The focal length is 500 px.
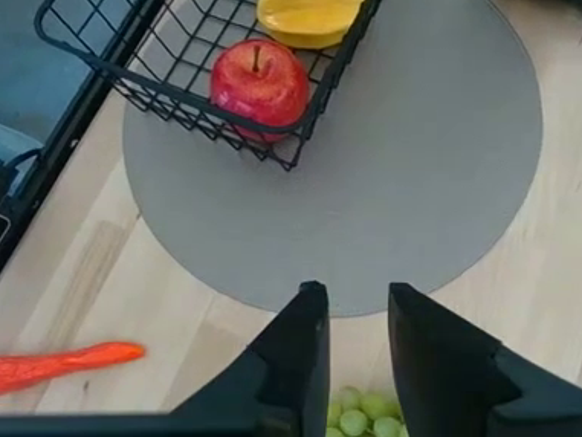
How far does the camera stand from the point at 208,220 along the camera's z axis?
433 millimetres

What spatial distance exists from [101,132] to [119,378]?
0.750 feet

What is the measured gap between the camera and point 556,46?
442 millimetres

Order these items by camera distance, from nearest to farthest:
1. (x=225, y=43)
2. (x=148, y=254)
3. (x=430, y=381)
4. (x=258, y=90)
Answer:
(x=430, y=381) → (x=258, y=90) → (x=148, y=254) → (x=225, y=43)

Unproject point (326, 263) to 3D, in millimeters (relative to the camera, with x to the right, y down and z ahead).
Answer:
(30, 37, 407)

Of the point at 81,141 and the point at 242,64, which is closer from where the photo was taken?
the point at 242,64

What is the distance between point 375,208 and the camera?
1.366ft

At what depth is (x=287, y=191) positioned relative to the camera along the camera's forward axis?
432 mm

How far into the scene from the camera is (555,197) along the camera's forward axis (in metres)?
0.398

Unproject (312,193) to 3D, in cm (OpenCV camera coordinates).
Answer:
(1.9, -2.2, 42.8)

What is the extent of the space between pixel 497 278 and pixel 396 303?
1.059ft

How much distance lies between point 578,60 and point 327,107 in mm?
233

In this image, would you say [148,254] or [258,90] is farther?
[148,254]

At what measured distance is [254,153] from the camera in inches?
17.42

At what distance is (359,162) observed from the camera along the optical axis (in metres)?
0.431

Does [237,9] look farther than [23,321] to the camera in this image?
Yes

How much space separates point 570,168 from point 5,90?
59.96 inches

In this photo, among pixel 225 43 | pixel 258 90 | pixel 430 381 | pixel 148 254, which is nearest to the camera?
pixel 430 381

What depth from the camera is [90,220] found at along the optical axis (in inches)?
17.62

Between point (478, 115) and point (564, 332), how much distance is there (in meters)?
0.196

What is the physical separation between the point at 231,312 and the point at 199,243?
0.067 metres

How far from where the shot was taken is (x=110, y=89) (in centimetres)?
49.3

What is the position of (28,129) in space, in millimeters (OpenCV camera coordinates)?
(-725, -247, 1392)
